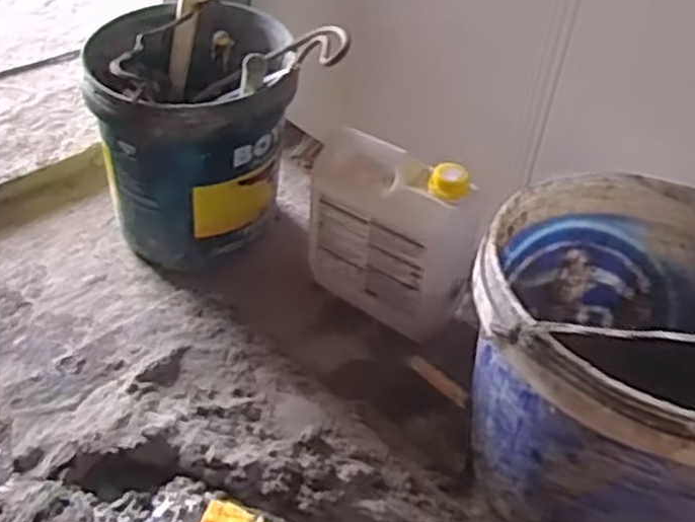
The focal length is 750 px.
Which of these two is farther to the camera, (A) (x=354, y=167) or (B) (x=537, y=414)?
(A) (x=354, y=167)

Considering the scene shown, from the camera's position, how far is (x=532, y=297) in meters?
0.969

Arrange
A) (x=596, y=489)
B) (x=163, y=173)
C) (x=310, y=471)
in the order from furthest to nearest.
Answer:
(x=163, y=173)
(x=310, y=471)
(x=596, y=489)

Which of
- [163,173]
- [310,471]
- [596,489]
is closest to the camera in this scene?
[596,489]

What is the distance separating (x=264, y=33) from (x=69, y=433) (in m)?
0.615

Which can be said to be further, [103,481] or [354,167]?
[354,167]

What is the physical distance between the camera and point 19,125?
1283mm

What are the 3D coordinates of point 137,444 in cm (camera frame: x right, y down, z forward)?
(-23.2, 19.7, 83.8)

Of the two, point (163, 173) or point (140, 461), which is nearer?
point (140, 461)

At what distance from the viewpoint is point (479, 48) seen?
3.202 ft

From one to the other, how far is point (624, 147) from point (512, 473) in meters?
0.379

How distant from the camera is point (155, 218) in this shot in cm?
105.0

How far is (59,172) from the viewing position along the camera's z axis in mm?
1239

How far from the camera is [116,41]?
993 millimetres

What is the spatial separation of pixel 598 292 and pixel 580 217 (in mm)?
111

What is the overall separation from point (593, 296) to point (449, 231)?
0.574 feet

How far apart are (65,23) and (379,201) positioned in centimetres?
97.9

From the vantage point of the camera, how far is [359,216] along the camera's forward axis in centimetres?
100.1

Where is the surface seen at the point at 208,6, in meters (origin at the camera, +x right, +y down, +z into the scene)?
(-0.212, -0.392, 1.103)

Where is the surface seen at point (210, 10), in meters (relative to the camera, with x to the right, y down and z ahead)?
(-0.209, -0.385, 1.104)

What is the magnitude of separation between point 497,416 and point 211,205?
1.471 feet

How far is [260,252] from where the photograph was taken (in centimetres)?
116.0

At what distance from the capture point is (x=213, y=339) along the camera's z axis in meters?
1.037
